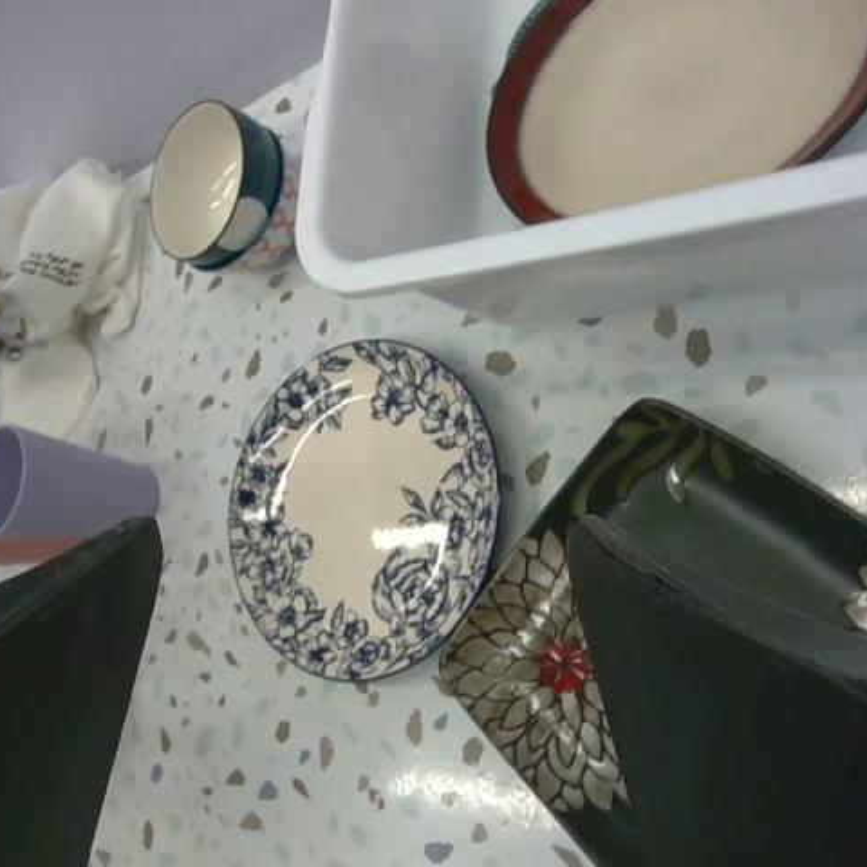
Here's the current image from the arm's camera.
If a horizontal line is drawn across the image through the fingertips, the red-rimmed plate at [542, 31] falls above it.
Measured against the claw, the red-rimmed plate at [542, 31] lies right.
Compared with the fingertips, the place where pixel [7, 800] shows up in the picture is lower.
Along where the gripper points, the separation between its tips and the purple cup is 22.6 cm.
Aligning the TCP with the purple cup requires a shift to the left.
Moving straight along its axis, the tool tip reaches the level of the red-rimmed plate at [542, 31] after 37.1 cm.
